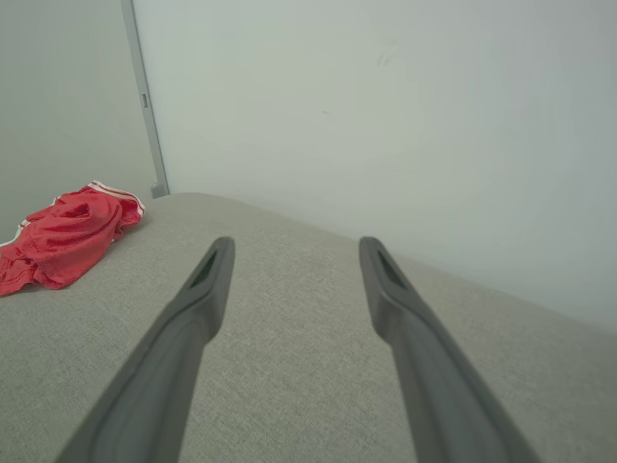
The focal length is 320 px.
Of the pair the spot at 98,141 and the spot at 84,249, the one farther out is the spot at 98,141.
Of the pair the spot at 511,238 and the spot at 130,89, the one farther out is the spot at 130,89.
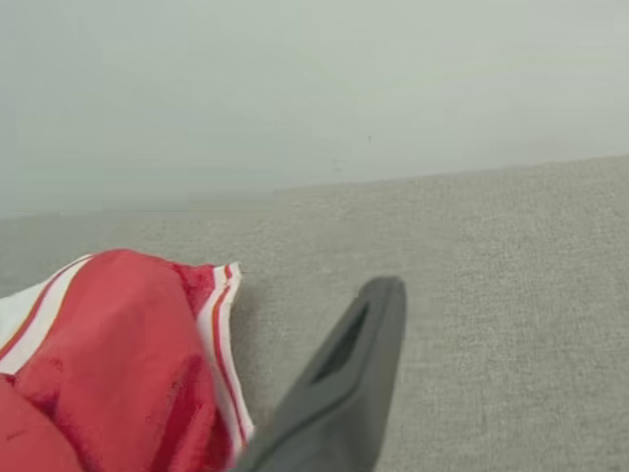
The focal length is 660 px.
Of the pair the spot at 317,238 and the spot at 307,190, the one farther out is the spot at 307,190.
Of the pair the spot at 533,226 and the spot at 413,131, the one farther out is the spot at 413,131.
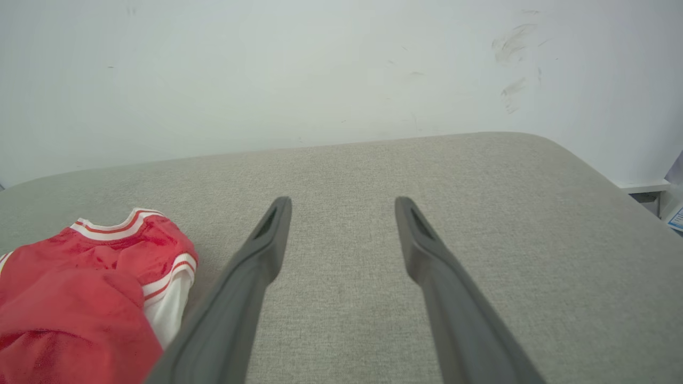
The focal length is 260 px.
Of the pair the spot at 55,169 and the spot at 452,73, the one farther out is the spot at 55,169.
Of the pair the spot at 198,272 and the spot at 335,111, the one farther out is the spot at 335,111.
